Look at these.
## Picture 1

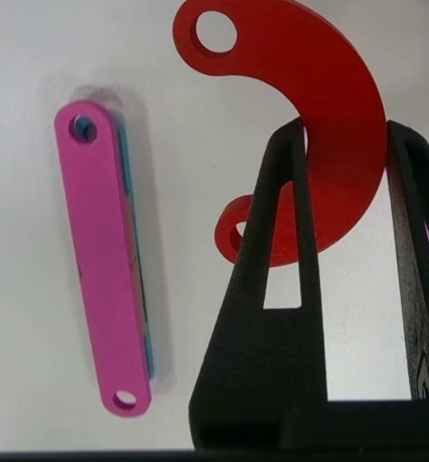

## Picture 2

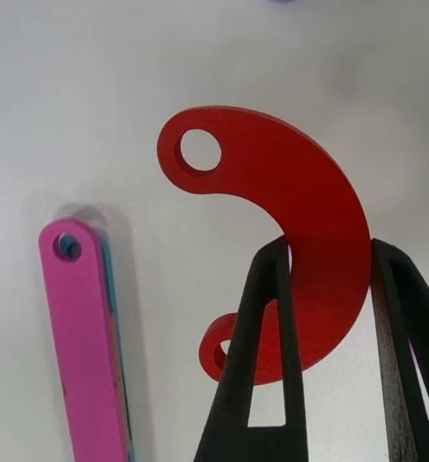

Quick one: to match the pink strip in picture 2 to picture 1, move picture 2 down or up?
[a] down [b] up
b

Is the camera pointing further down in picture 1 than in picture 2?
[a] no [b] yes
b

